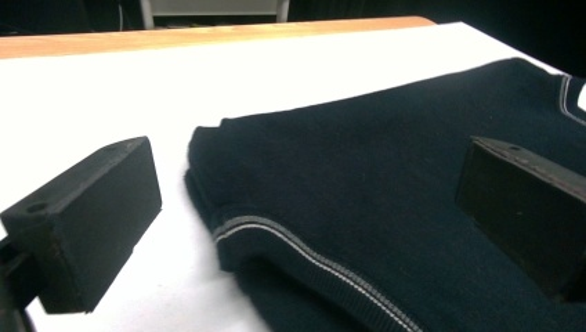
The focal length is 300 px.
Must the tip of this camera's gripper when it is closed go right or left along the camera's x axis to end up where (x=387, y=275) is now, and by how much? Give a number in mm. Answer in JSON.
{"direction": "right", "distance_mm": 50}

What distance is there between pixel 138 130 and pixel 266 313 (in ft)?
0.567

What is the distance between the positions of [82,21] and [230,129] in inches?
58.81

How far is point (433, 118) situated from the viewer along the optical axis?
30.2 cm

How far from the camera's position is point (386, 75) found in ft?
1.266

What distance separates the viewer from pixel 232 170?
0.192 meters

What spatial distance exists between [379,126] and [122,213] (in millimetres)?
240

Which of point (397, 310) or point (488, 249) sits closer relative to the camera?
point (397, 310)

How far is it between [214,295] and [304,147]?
0.411 feet

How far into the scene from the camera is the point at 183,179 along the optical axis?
0.210 meters

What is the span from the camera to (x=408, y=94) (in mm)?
314

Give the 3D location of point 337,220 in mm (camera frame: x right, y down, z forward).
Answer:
(29, 36, 199)

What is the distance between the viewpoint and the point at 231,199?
7.01 inches

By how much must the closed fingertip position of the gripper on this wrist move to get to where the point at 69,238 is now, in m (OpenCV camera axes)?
(-0.048, 0.019, -0.051)

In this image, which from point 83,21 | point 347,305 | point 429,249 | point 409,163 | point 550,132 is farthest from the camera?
point 83,21

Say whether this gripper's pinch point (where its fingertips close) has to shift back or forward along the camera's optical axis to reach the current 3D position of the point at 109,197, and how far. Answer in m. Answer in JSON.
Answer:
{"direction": "back", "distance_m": 0.040}

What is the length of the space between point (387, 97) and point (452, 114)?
0.252 feet

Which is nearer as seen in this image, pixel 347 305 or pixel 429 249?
pixel 347 305

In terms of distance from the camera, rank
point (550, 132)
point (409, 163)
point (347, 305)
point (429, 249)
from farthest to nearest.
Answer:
point (550, 132) → point (409, 163) → point (429, 249) → point (347, 305)

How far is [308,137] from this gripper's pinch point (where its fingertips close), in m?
0.137

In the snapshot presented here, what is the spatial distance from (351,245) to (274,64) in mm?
249

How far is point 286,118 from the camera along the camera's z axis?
24.5 cm

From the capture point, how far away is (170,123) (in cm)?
24.9

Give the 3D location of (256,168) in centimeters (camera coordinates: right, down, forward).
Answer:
(-2.5, 0.1, 20.4)

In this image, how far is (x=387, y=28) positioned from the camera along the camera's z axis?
0.575 m

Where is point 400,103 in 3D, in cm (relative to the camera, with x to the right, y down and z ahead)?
(10.7, -6.4, 30.1)

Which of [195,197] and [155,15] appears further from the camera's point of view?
[155,15]
